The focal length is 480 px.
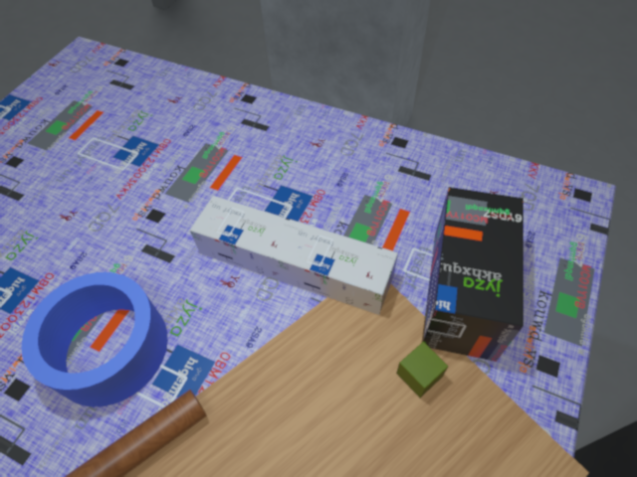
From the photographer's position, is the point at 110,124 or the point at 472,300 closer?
the point at 472,300

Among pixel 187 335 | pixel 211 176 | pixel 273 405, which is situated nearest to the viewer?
pixel 273 405

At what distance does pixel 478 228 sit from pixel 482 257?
0.094 ft

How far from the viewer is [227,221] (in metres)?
0.446

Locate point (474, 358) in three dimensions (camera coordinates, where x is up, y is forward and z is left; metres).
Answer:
(-0.101, 0.407, -0.132)

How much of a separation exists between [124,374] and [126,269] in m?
0.129

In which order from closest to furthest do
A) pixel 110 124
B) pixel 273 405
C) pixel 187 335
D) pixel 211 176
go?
1. pixel 273 405
2. pixel 187 335
3. pixel 211 176
4. pixel 110 124

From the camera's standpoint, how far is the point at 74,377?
36.1 centimetres

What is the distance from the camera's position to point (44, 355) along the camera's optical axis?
380 mm

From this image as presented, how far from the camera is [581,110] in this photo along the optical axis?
1.819m

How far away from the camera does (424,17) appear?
1.476m

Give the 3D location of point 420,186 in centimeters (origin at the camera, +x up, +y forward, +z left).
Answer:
(5.6, 51.5, -10.9)

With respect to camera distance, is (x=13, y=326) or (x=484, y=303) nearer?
(x=484, y=303)

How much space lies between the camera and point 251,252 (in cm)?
43.0

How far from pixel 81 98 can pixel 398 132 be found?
15.96 inches

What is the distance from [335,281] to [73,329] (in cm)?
23.7

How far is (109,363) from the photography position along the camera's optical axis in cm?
36.6

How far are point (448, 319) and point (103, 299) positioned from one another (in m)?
0.296

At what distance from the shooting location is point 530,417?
377 millimetres

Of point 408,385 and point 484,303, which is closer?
point 484,303

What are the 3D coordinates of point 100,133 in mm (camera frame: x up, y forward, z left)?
(126, 580, 263)

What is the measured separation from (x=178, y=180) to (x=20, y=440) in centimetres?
28.3

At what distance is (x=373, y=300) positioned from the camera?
1.352 feet
